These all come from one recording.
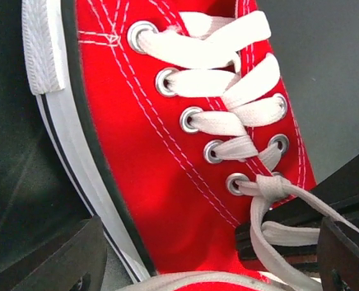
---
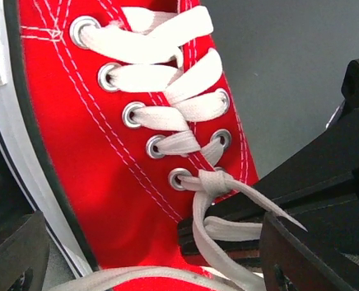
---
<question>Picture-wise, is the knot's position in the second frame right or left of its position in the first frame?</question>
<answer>left</answer>
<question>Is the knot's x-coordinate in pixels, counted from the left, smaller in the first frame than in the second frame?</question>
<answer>no</answer>
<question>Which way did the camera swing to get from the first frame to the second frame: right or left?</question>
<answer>right</answer>
